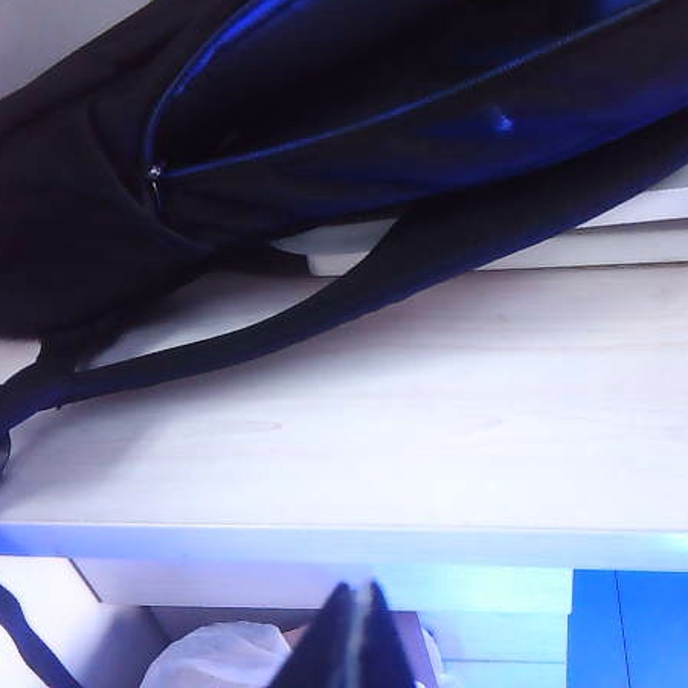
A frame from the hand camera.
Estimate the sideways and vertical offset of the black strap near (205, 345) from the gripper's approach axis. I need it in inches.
Shift 3.6 inches to the left and 3.0 inches down.
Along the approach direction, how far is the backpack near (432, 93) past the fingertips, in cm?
About 21.3 centimeters.
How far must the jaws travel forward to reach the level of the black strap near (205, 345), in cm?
Roughly 19.4 centimeters ahead of the tips.
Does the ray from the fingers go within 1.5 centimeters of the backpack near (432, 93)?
No
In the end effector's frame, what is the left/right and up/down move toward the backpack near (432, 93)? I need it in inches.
To center the backpack near (432, 93) on the tool axis, the gripper moves 0.3 inches to the right and 1.1 inches up.
